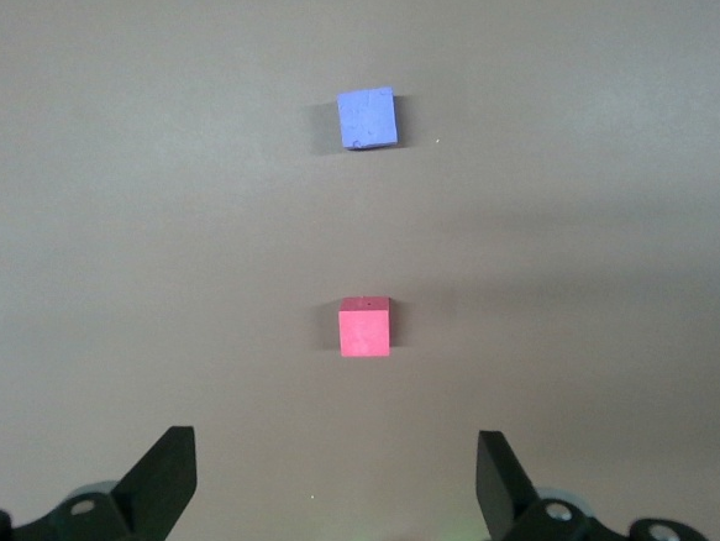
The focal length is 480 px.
Question: What's the depth to the purple-blue cube @ (x=366, y=116)?
Answer: The distance from the camera to the purple-blue cube @ (x=366, y=116) is 52.8 cm.

Question: Find out if the pinkish-red cube @ (x=363, y=327) is farther than 110 cm from the camera
Reply YES or NO.
Answer: NO

Question: At what distance from the camera does the point at (x=626, y=314) appear?
Answer: Along the camera's viewing axis, the point at (x=626, y=314) is 61.8 cm out.

Question: If I'm looking through this camera, how far away is the point at (x=277, y=173)?
Answer: From the viewpoint of this photo, the point at (x=277, y=173) is 60.6 cm away.

Question: Tell me the distance from the camera to the point at (x=116, y=216).
Answer: Relative to the camera, the point at (x=116, y=216) sits at a depth of 63.0 cm.

Question: Estimate how far from the lens the point at (x=694, y=361) is.
Answer: The point at (x=694, y=361) has a depth from the camera of 62.5 cm.

Question: What's the camera depth reading for the point at (x=567, y=420)?
Answer: From where the picture was taken, the point at (x=567, y=420) is about 65.4 cm away.

